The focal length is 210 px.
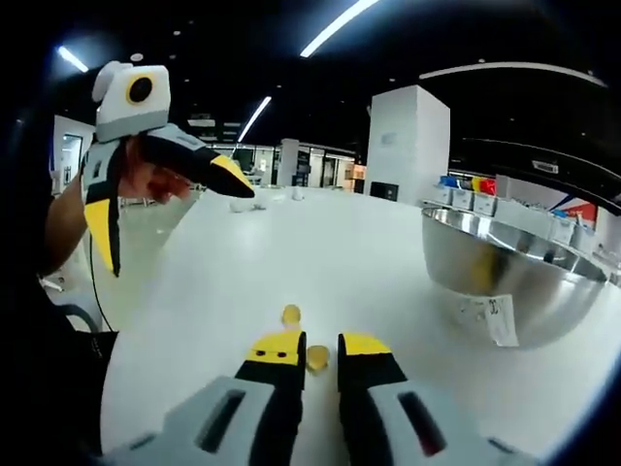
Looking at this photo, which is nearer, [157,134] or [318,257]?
[157,134]

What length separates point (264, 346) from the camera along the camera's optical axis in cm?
8.2

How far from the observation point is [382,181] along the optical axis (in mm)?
3036

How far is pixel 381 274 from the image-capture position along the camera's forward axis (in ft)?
0.780

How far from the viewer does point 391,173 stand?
113.16 inches

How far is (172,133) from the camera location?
14.2cm

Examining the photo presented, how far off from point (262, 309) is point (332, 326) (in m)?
0.058

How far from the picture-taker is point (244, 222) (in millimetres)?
414

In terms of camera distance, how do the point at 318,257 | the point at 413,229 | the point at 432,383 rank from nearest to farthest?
the point at 432,383, the point at 318,257, the point at 413,229

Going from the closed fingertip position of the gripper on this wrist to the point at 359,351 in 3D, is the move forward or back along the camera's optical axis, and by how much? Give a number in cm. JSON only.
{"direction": "back", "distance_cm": 4.5}

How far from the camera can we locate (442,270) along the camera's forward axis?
0.111 meters

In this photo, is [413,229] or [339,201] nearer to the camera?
[413,229]

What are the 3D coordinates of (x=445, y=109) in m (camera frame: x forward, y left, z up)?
(2.589, -2.208, 2.199)

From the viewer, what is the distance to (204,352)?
3.85 inches

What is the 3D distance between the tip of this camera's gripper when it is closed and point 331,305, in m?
0.043

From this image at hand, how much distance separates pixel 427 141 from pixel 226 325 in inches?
128.11

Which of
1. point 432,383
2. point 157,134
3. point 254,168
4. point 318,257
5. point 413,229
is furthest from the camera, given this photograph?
point 254,168

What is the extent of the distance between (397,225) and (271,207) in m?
0.384

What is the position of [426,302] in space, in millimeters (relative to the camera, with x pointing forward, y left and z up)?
(179, -107, -69)

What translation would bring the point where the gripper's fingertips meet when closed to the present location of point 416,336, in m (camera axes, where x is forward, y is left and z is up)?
(0.004, -0.063, -0.024)

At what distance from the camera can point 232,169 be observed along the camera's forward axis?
0.493ft

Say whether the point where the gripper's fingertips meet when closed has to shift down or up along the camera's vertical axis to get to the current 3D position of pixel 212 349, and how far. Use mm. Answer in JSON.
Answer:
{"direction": "down", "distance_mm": 19}

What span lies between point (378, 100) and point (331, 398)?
3.883m

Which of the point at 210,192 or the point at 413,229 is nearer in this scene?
the point at 413,229

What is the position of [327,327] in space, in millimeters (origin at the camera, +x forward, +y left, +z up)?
(142, -5, -70)

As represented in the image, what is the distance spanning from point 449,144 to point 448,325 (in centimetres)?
378.0

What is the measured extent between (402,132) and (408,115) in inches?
12.13
